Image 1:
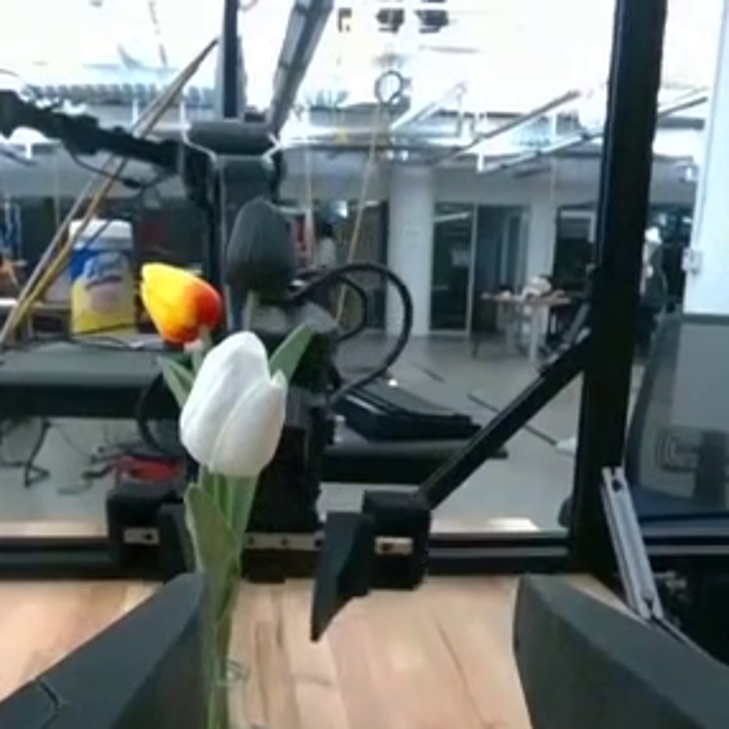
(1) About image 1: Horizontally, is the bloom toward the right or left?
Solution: Left
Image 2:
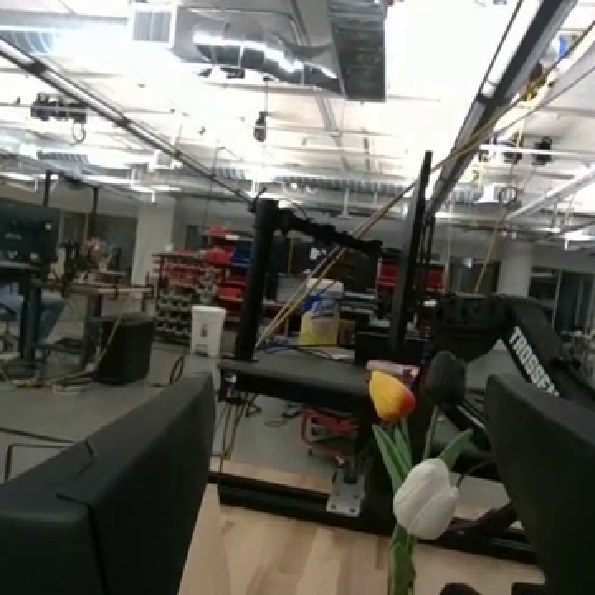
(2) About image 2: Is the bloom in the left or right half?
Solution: Right
